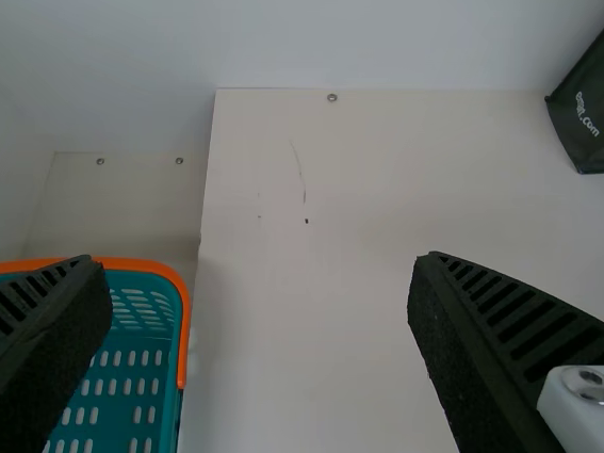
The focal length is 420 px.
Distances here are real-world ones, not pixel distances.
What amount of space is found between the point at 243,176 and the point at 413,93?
28.3 centimetres

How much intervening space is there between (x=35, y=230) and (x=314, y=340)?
1.640 feet

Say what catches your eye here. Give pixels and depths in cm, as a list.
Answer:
- bag (598,119): 51.6 cm

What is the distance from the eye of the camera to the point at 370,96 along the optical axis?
607 mm

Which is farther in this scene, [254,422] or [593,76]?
[593,76]

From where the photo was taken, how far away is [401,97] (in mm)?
607

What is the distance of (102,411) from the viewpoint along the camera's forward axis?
51.0cm

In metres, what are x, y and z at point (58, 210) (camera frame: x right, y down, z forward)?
(-0.401, -0.026, 0.666)

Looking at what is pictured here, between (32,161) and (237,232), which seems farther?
(32,161)

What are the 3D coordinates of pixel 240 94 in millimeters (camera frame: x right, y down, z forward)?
(-90, -192, 602)

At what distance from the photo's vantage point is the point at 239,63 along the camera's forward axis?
569mm

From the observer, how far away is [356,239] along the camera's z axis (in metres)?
0.496

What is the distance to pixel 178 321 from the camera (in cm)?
38.2

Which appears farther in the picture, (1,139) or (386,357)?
(1,139)

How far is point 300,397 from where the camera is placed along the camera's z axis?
411 millimetres

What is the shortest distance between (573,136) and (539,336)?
584 mm

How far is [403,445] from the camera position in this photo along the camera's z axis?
394 millimetres

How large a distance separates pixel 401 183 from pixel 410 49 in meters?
0.184
